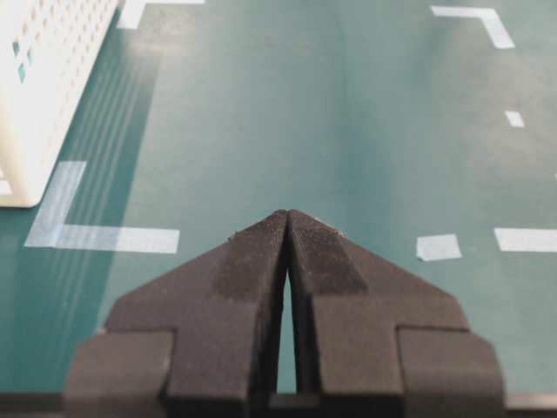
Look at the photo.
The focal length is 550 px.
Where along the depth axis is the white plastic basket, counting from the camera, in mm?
approximately 337 millimetres
